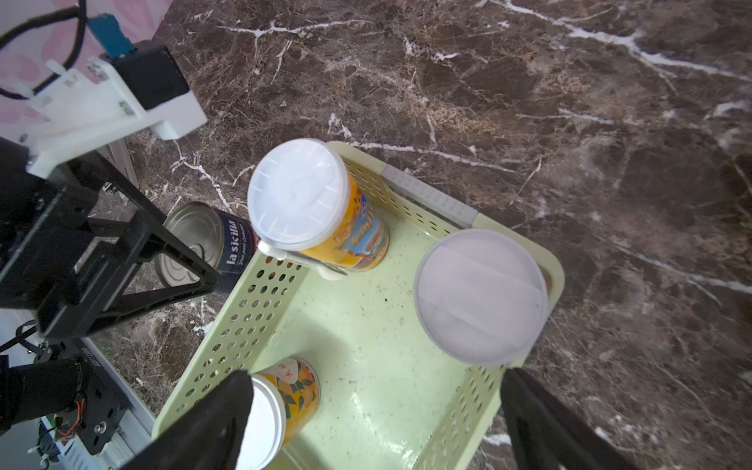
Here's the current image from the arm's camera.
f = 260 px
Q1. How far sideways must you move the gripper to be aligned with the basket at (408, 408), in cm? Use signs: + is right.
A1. 3.2

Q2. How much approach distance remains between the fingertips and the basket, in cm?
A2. 9.1

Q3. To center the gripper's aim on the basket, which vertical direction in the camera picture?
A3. down

